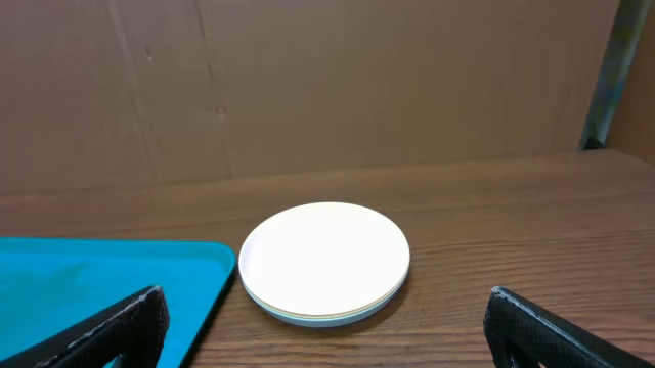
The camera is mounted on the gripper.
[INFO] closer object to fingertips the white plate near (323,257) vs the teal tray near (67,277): white plate
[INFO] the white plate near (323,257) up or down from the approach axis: down
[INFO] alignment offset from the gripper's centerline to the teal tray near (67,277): left 31.5 cm and down 20.0 cm
